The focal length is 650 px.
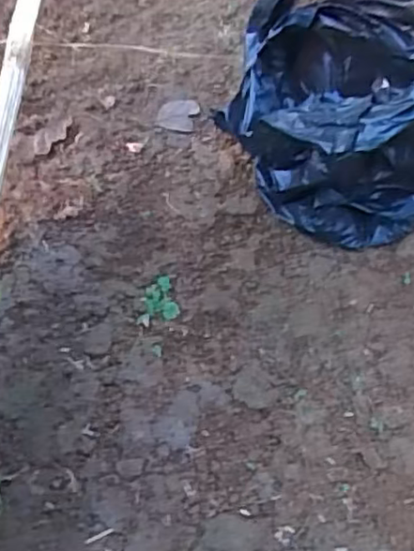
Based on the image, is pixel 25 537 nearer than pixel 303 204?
Yes

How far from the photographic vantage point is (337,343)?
471 millimetres

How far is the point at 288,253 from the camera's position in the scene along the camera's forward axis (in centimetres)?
51.3

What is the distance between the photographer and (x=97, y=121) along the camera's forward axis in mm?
590

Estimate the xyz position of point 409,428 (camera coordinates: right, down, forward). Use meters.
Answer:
(0.139, 0.105, 0.437)

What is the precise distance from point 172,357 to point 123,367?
3.6 cm

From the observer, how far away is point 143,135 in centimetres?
58.0

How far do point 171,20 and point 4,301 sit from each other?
0.322m

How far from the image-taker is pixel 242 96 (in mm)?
499

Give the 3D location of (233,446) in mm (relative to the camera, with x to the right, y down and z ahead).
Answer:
(19, 116, 445)

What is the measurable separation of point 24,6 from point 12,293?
0.235 meters

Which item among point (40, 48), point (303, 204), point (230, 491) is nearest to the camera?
point (230, 491)

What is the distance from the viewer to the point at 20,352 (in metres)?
0.501

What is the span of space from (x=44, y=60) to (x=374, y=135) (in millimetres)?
403

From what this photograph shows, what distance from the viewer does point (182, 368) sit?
47.3 centimetres

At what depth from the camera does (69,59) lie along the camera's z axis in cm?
63.9

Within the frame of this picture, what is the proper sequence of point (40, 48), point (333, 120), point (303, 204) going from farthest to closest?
point (40, 48)
point (303, 204)
point (333, 120)

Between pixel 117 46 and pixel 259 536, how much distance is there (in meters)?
0.461

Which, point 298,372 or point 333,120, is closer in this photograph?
point 333,120

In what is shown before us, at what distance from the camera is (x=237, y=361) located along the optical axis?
47.0 centimetres

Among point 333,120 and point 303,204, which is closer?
point 333,120

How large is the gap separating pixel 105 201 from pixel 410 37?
0.276 m

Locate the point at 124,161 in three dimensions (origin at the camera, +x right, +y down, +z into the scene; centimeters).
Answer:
(-7.1, -9.9, 56.8)
